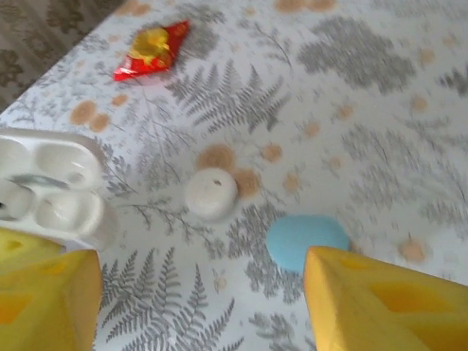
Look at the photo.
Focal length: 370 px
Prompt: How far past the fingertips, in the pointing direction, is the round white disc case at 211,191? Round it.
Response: 20 cm

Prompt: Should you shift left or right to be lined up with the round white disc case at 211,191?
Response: Right

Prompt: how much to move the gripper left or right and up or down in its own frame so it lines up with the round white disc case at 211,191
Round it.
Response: Right 1 cm / down 12 cm

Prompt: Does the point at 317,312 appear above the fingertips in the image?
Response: No

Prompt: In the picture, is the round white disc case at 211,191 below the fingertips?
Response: No

